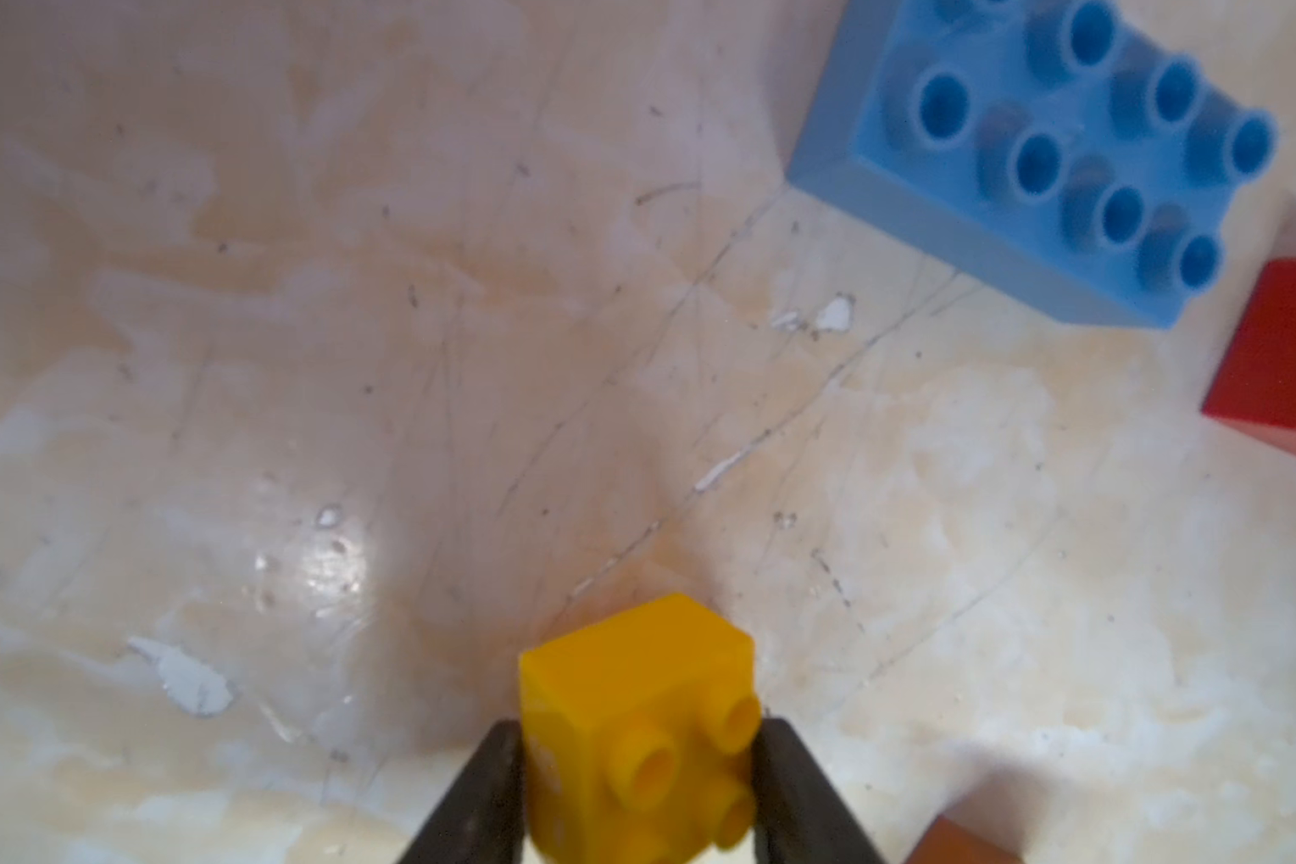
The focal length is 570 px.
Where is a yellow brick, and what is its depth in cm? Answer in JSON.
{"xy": [642, 714], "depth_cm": 8.1}
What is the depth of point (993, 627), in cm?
12.1
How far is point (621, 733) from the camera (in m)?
0.080
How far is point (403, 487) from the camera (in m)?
0.090
